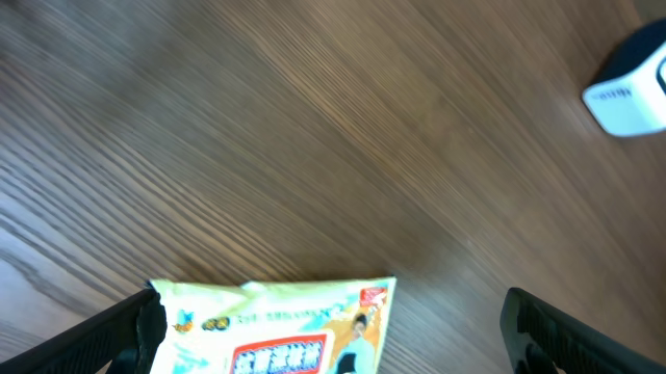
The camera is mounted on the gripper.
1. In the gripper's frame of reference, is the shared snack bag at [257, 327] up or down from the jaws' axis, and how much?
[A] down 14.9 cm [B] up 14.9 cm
A
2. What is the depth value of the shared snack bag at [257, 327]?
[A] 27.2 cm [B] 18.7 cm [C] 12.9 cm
A
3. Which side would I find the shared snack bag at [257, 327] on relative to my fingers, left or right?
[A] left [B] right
A
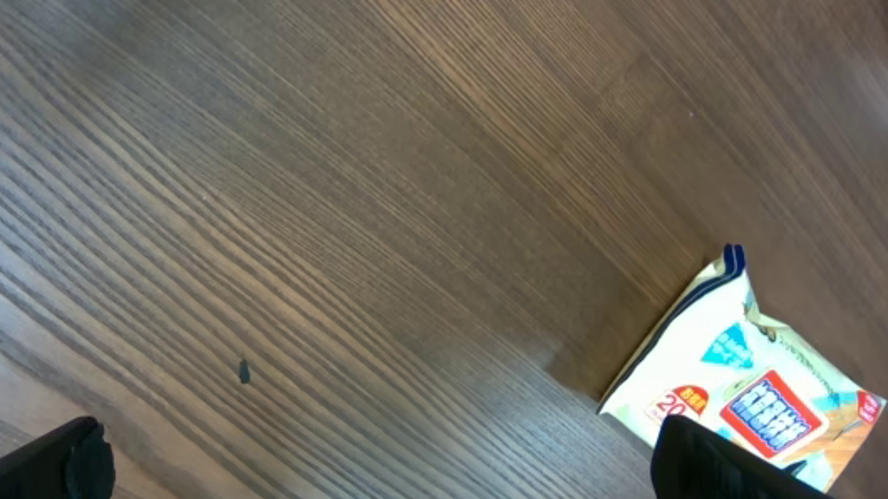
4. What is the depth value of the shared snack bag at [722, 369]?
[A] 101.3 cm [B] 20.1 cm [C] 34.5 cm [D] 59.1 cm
C
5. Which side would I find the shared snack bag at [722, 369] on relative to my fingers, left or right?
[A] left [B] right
B
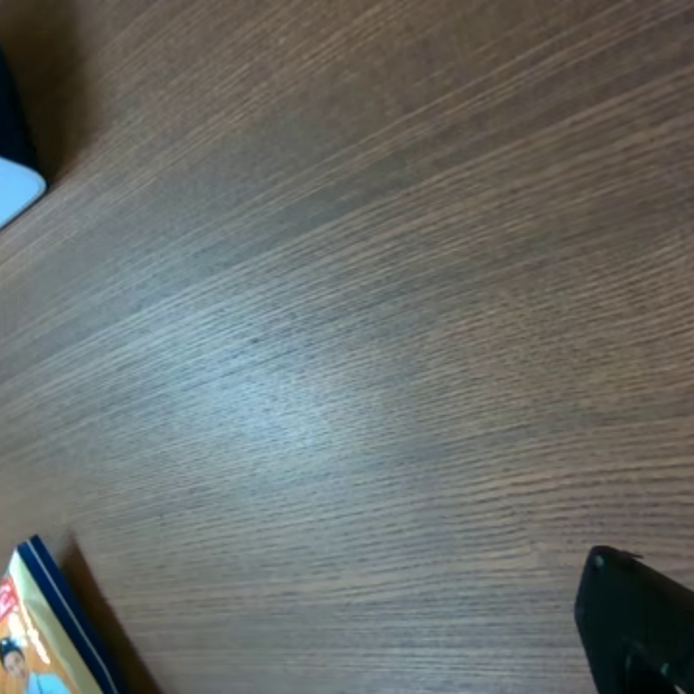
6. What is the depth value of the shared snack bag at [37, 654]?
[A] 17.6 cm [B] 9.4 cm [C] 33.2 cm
C
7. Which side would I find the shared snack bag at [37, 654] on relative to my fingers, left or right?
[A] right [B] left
B
